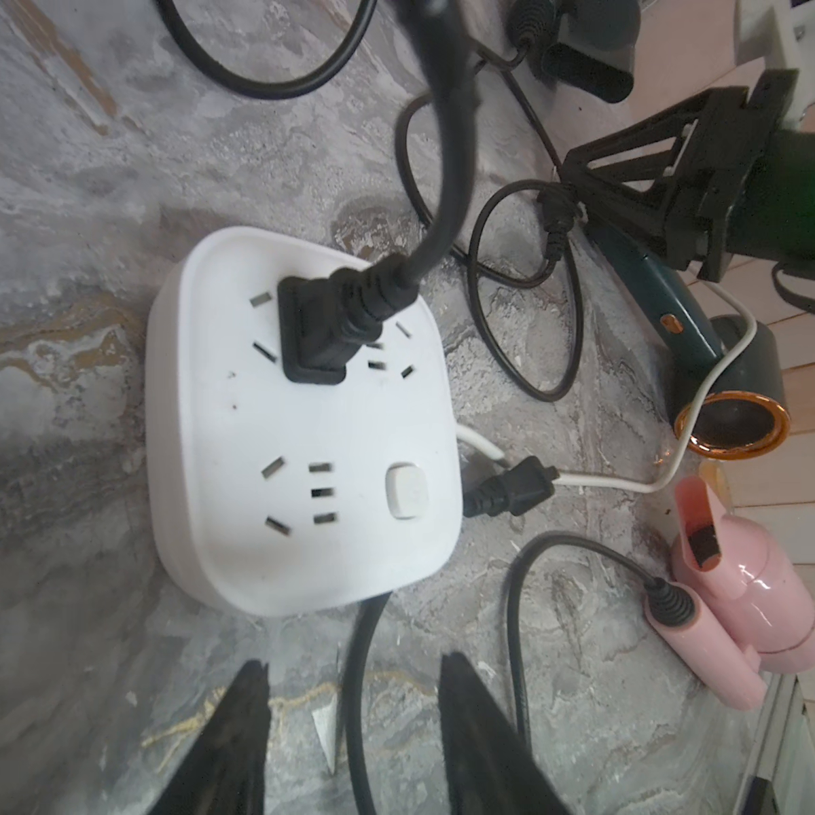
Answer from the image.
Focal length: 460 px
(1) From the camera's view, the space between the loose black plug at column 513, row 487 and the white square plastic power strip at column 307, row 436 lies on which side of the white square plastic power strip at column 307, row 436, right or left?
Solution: Right.
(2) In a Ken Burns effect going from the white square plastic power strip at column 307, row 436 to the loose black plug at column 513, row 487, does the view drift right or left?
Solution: Right.
